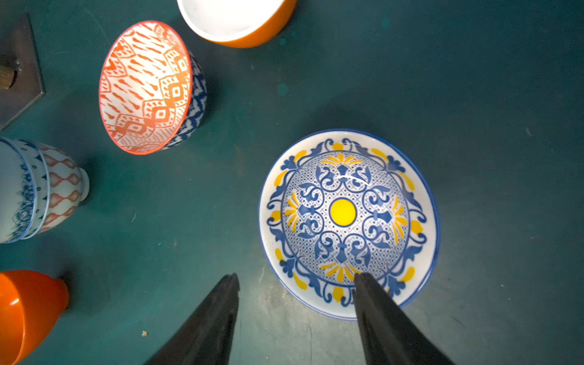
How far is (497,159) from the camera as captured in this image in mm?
164

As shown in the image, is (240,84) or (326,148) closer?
(326,148)

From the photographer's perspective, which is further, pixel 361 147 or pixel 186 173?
pixel 186 173

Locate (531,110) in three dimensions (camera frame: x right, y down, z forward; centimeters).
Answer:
(18.7, -4.6, 15.8)

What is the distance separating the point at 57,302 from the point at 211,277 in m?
0.260

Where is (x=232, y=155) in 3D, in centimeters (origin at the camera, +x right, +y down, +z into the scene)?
(-6.7, -2.1, 23.3)

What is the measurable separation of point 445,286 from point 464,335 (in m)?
0.038

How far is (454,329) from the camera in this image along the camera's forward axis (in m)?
0.170

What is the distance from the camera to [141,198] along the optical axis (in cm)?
27.1

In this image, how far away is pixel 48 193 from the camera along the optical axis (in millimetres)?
239

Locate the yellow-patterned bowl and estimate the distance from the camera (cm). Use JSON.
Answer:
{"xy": [342, 211], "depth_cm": 18.5}

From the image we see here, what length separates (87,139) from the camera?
30.4 cm

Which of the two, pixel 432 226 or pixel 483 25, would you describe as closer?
pixel 432 226

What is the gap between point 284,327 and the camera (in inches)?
8.38

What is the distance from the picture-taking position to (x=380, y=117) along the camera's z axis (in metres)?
0.189

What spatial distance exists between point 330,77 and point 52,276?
497 millimetres

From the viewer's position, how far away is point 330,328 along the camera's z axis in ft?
0.654

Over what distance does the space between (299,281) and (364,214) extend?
0.248 ft
